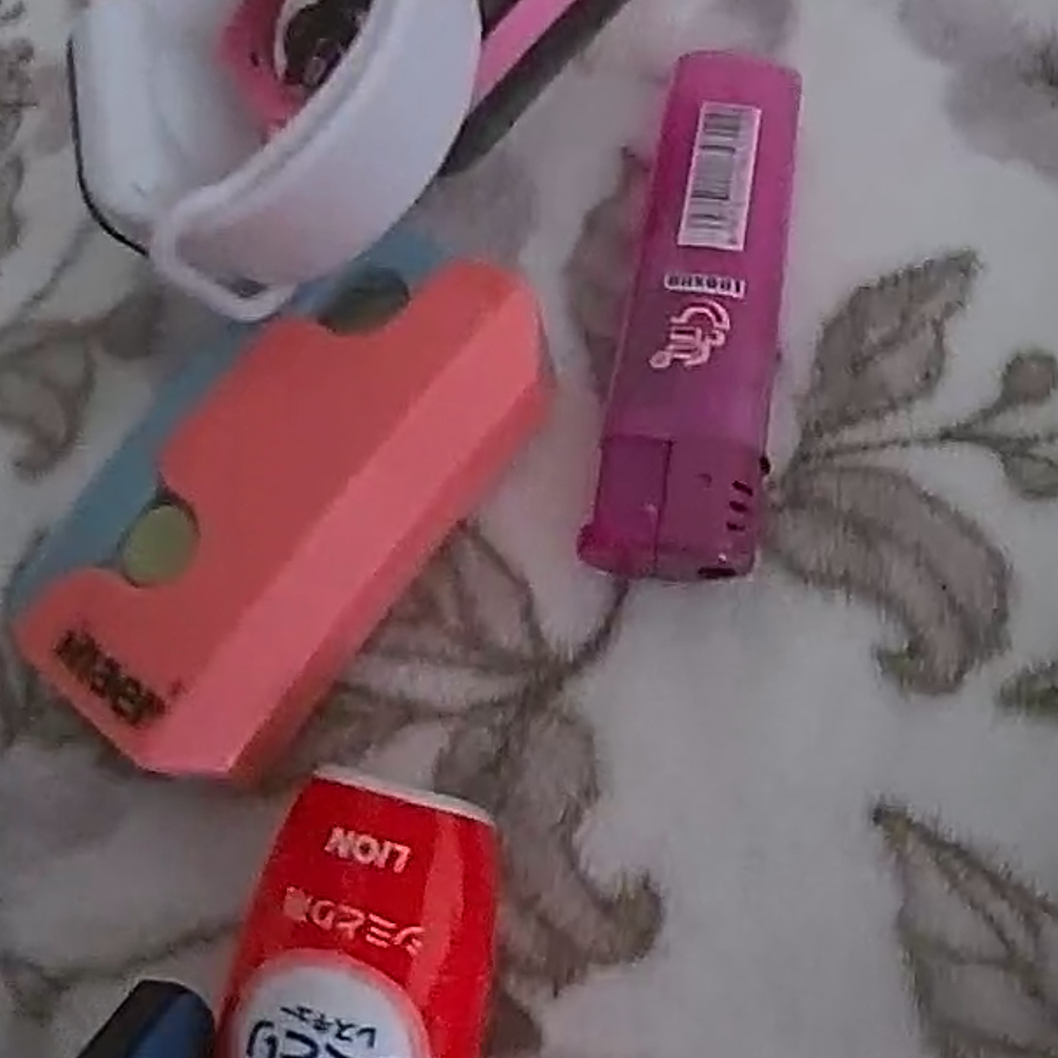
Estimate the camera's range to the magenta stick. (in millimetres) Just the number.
124

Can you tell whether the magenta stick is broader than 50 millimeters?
No.

